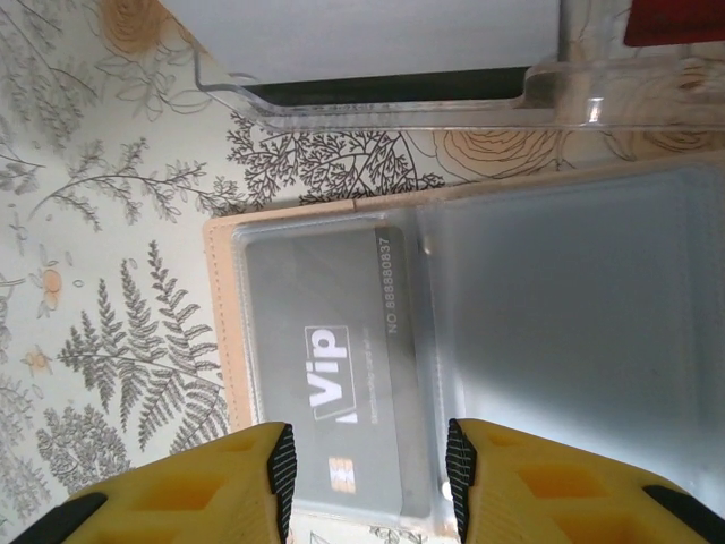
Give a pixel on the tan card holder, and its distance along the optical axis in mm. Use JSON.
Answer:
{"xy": [221, 329], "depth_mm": 161}

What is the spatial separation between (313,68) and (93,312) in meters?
0.155

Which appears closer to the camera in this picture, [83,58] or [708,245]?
[708,245]

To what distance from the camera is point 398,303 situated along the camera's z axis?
0.409 ft

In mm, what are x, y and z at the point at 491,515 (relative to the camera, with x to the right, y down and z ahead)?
(19, 36, 65)

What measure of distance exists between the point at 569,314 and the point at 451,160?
0.169 feet

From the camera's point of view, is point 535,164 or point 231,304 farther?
point 231,304

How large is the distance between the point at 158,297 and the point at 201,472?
12.5 centimetres

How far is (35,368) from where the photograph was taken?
0.221 meters

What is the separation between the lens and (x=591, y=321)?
0.106 m

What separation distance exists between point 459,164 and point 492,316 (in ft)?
0.140

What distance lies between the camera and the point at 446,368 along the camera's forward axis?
12.2 cm

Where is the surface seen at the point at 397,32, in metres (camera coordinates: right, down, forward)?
(0.007, -0.051, 0.094)

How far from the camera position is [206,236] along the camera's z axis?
6.45 inches

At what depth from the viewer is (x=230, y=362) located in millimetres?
158

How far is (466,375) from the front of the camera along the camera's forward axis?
0.120 metres

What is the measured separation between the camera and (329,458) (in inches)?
5.51

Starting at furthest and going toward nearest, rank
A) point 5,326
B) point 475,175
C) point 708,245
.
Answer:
1. point 5,326
2. point 475,175
3. point 708,245
